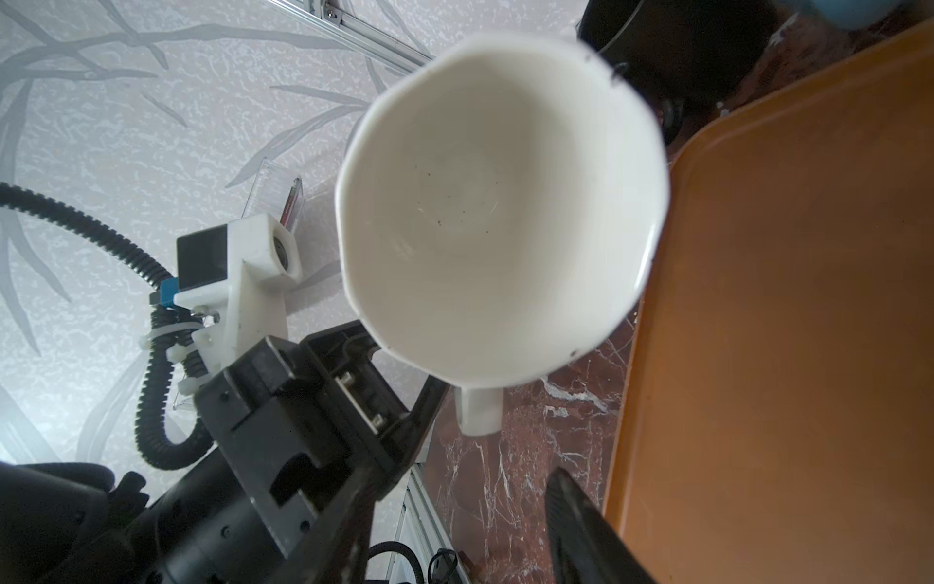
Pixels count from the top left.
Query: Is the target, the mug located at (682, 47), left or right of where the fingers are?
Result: Right
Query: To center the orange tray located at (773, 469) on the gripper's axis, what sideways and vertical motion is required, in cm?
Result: Right by 15.9 centimetres / down by 5.7 centimetres
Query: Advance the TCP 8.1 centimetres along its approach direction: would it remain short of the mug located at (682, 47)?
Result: Yes
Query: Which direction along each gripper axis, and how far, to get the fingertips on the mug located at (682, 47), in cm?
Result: Right by 15.2 centimetres / up by 12.6 centimetres / forward by 19.6 centimetres
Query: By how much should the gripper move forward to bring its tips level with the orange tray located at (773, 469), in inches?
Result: Roughly 1.8 inches
